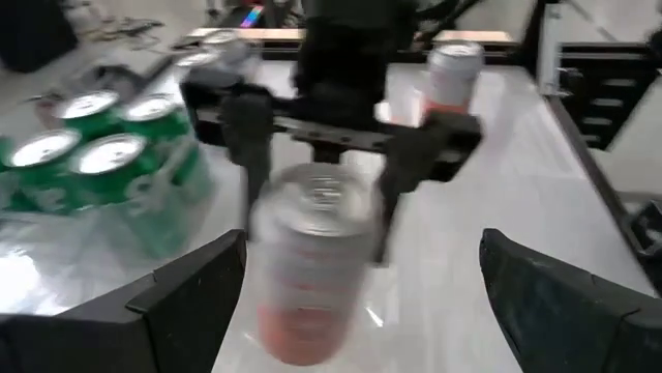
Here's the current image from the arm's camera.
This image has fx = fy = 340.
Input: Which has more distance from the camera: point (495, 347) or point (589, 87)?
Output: point (589, 87)
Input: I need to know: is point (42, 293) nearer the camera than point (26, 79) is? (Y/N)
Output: Y
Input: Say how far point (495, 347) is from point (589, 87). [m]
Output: 0.694 metres
